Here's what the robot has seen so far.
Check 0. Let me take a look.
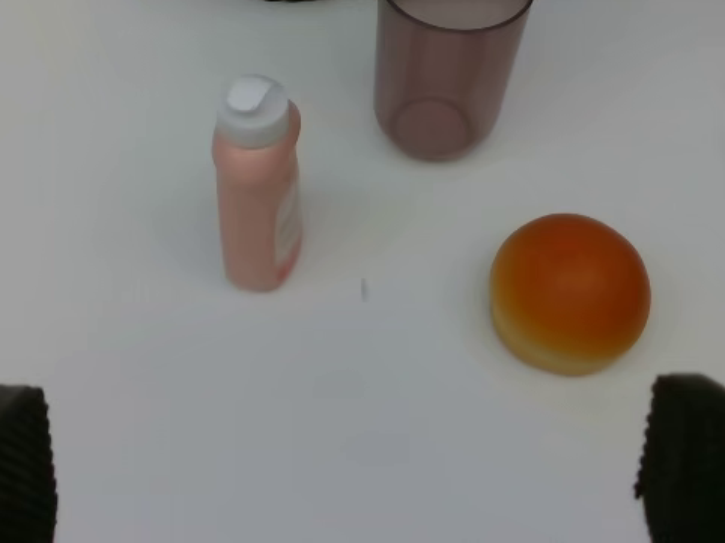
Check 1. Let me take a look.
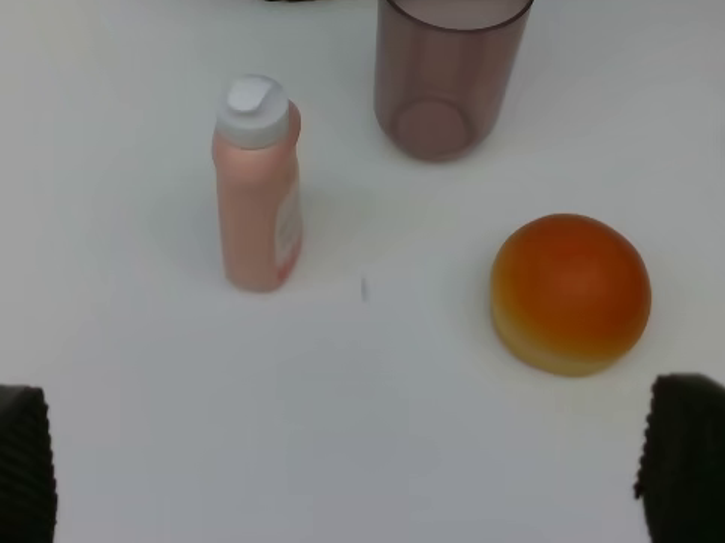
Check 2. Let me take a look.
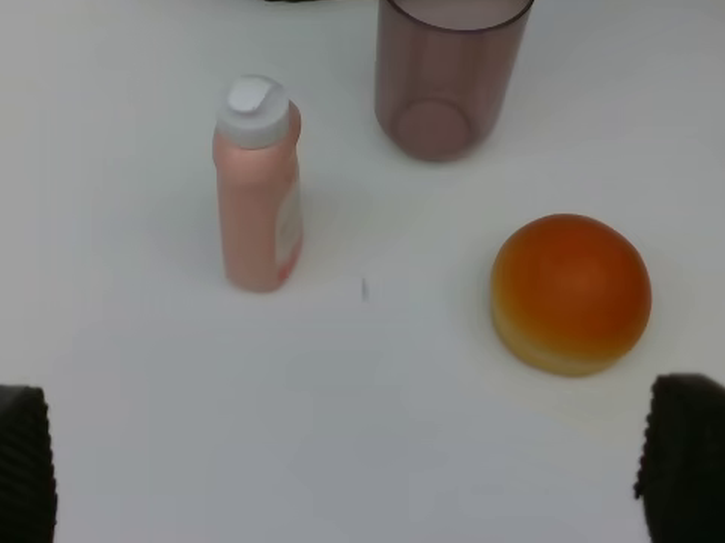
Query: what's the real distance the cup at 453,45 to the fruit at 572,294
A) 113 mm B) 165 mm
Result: A) 113 mm
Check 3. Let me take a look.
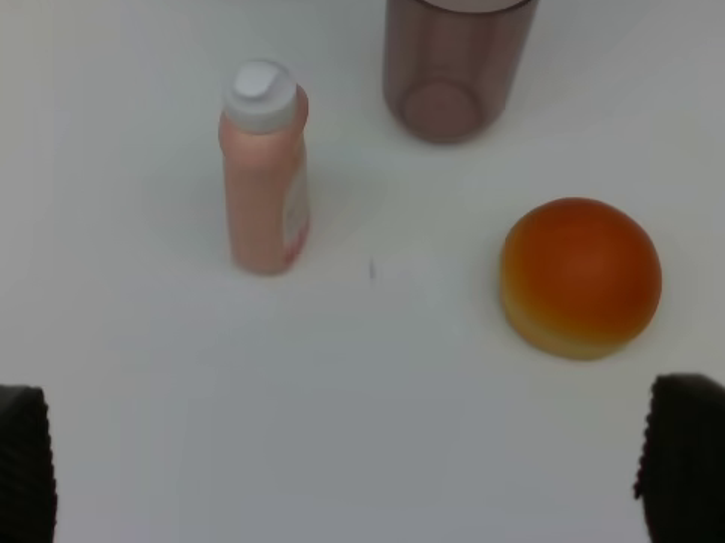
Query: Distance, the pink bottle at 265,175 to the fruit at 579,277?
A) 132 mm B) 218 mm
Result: A) 132 mm
